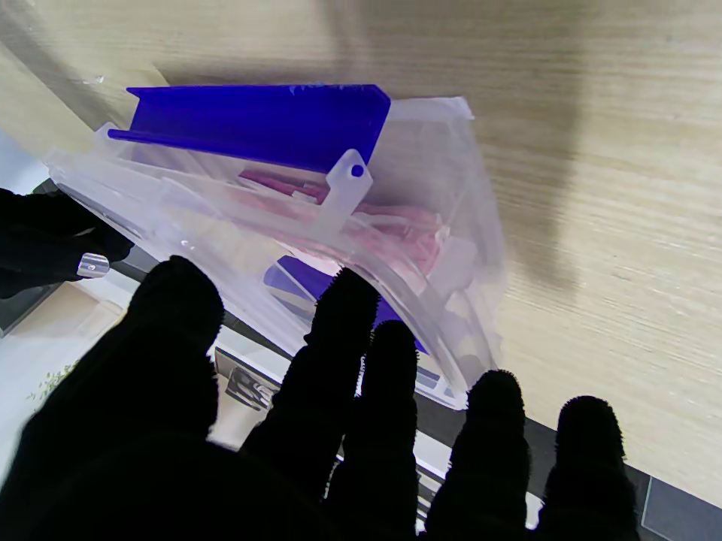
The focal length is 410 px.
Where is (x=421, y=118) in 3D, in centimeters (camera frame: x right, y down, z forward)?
(2.0, -5.1, 13.9)

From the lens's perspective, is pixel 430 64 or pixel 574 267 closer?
pixel 430 64

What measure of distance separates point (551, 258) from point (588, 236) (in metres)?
0.02

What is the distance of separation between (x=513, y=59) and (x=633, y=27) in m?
0.03

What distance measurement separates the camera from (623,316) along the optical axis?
178 millimetres

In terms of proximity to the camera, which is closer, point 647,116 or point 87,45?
point 647,116

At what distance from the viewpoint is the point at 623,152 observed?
0.12 meters

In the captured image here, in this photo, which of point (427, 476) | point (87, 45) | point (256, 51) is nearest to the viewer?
point (256, 51)

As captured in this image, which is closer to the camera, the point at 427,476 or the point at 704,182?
the point at 704,182

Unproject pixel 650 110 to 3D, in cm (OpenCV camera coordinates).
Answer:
(6.9, -3.8, 10.3)

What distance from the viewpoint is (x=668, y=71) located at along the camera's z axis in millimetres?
95

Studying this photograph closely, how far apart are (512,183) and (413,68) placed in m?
0.05

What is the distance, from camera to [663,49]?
9.2 centimetres

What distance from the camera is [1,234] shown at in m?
0.21

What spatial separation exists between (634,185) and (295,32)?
114mm

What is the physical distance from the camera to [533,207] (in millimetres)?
150

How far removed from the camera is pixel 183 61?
17.8 centimetres

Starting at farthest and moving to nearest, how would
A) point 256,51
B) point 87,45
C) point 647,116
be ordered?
1. point 87,45
2. point 256,51
3. point 647,116

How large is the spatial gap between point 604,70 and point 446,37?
39mm

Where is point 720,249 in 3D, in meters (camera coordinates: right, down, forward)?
(0.104, -0.006, 0.127)

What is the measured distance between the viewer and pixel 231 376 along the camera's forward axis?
549 millimetres

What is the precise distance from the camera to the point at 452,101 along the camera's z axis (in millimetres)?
128
